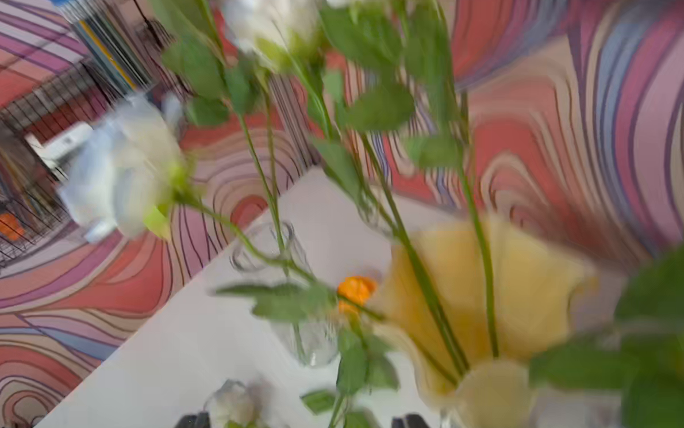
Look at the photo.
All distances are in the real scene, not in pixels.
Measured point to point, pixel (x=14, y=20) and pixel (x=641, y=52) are 73.8 cm apart.
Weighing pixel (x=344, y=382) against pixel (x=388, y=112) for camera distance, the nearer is pixel (x=388, y=112).
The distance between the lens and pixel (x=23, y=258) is 55.6 cm.
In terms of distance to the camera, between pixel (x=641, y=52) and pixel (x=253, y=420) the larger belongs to pixel (x=253, y=420).
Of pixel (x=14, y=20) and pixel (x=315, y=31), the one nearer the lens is pixel (x=315, y=31).
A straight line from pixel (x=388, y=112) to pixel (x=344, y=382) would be 33.9 cm long.
